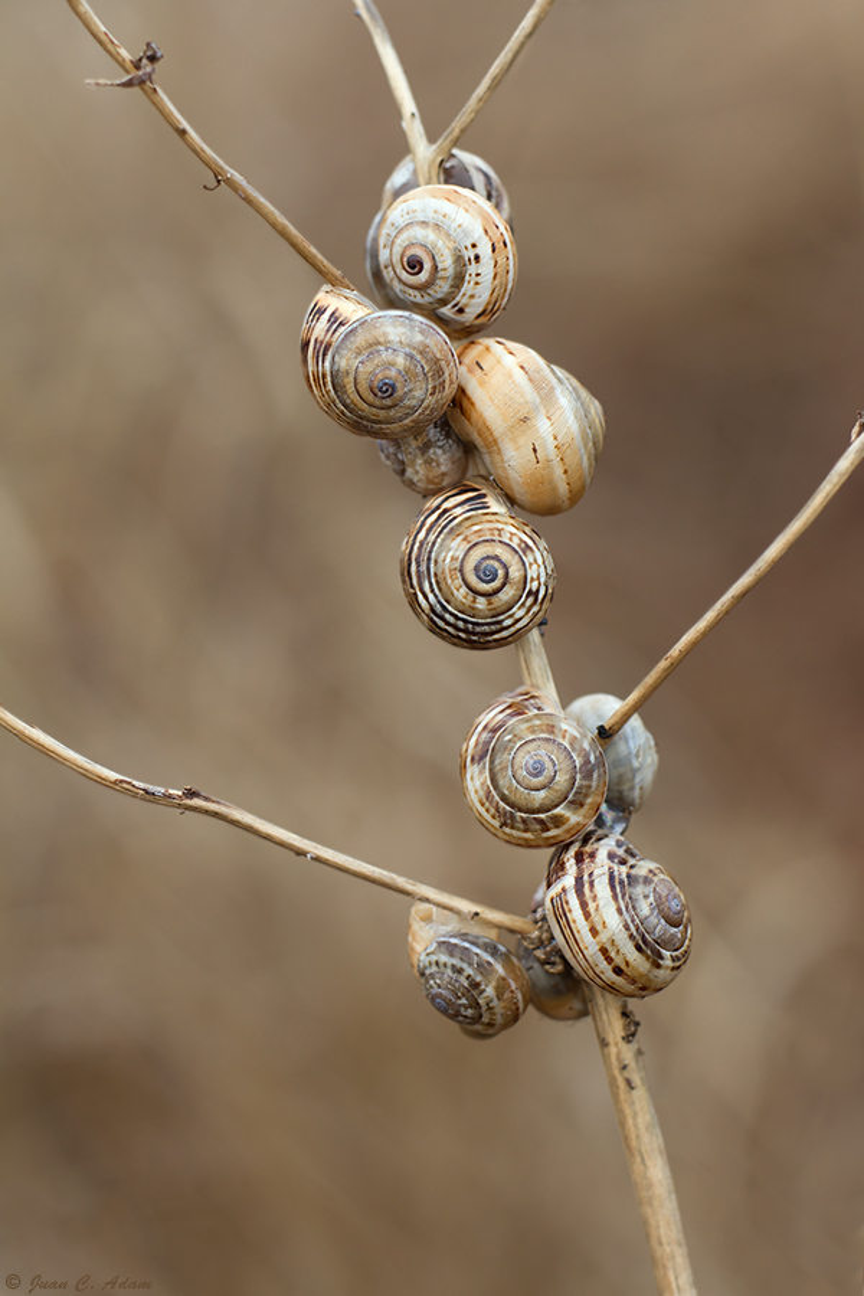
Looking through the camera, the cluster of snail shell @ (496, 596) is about 4in away.
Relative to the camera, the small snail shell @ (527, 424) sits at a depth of 4in.
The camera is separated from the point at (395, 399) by 4in.
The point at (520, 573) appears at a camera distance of 4in.
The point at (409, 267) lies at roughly 4in from the camera.
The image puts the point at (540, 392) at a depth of 4in.
